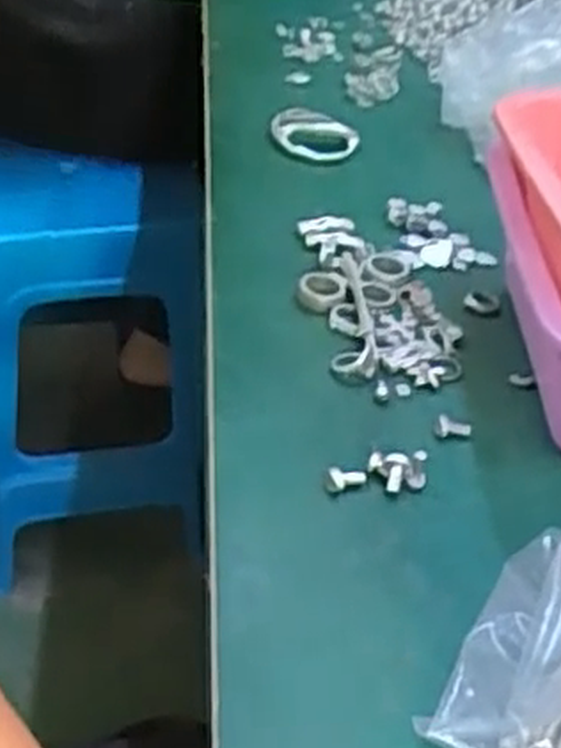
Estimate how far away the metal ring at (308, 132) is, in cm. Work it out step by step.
Edge pixels: (269, 122), (356, 151)
Real span ≈ 6.5 cm
Span in the image = √((356 − 269)² + (151 − 122)²) = 92 px
Focal length ≈ 1050 px
Depth = focal length × real span ÷ span in the image = 1050 × 6.5 ÷ 92 = 74.2 cm
